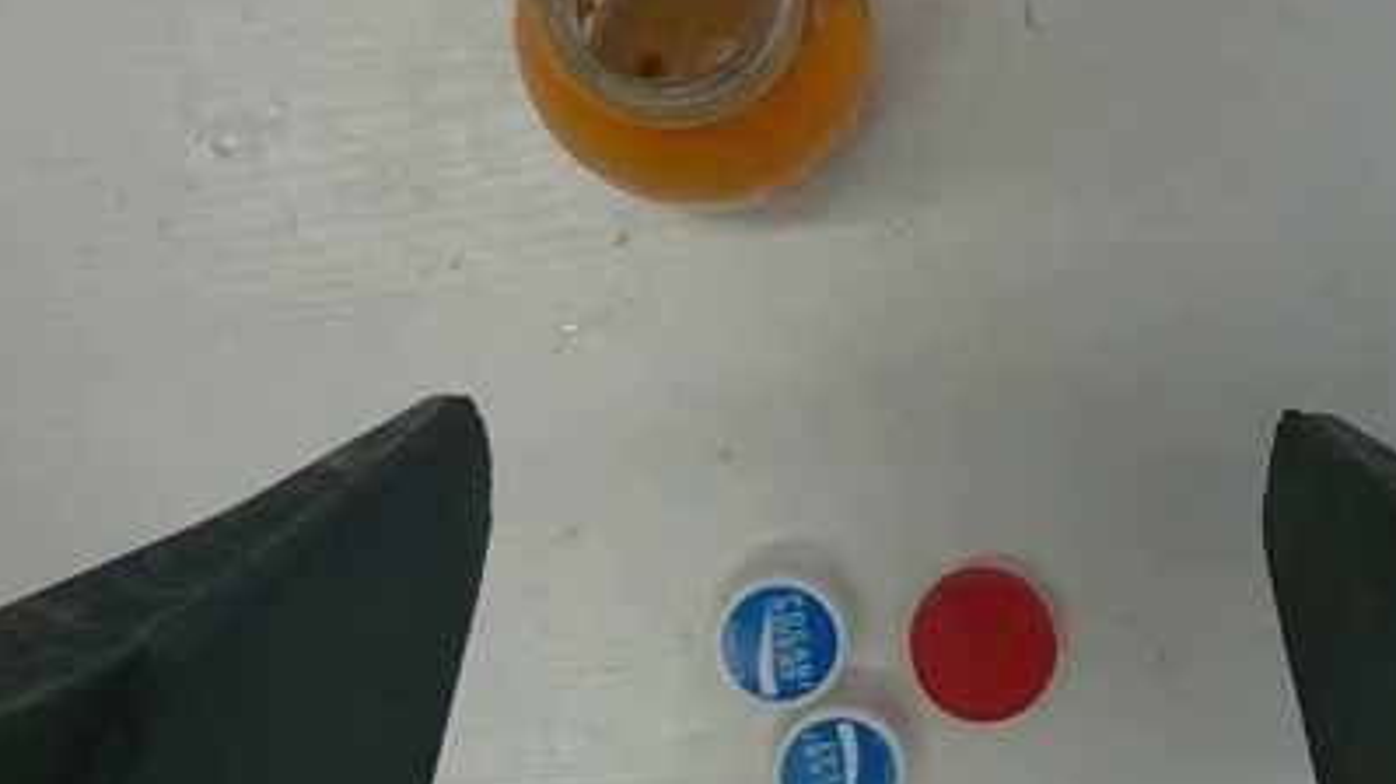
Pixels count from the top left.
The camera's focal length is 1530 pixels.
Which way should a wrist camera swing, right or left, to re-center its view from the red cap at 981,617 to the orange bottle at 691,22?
Left
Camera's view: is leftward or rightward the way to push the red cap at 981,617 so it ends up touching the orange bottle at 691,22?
Leftward
